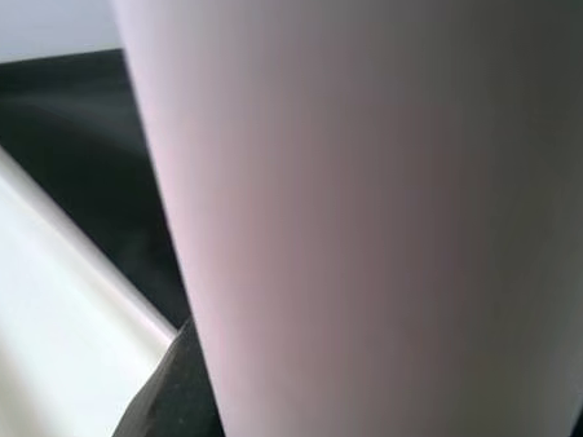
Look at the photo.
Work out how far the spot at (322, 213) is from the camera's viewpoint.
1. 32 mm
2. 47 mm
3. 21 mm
2
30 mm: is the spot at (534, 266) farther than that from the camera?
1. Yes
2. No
1
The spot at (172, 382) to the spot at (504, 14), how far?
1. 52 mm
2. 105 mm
1
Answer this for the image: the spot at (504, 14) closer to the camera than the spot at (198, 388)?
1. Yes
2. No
1
